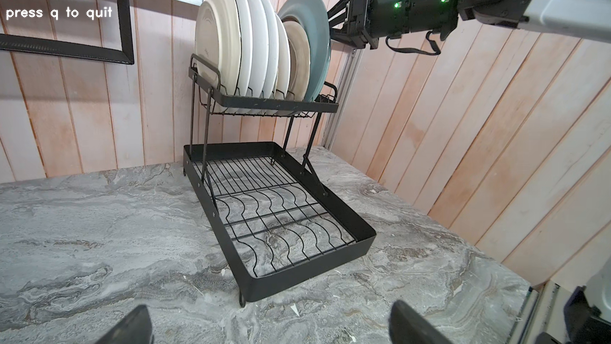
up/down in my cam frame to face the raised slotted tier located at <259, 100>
up

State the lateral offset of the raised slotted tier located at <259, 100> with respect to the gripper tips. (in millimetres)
left by 11 millimetres

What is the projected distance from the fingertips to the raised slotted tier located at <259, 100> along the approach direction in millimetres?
359 millimetres

